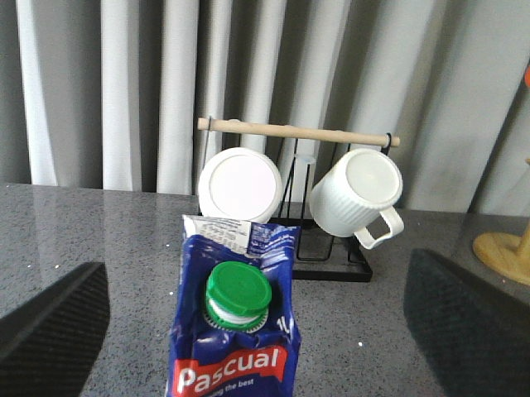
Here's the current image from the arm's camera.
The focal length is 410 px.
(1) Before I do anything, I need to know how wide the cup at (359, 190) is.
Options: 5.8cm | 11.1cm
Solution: 11.1cm
